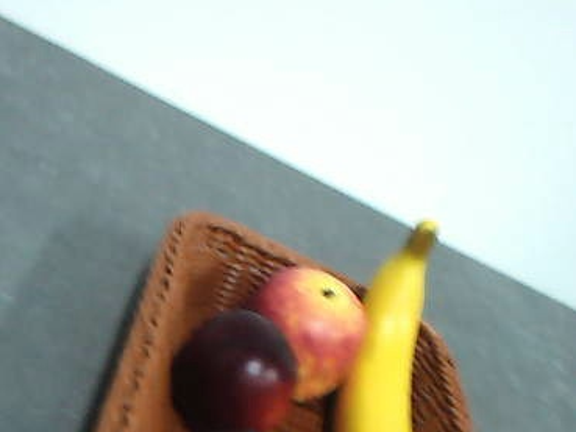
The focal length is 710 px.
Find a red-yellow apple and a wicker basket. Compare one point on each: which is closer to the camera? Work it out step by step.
Red-yellow apple: pixel (319, 314), depth ≈ 37.9 cm
Wicker basket: pixel (214, 261), depth ≈ 43.4 cm
Depths: 37.9 < 43.4
Answer: red-yellow apple
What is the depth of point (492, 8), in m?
0.652
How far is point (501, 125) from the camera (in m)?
0.717
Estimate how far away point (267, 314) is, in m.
0.386
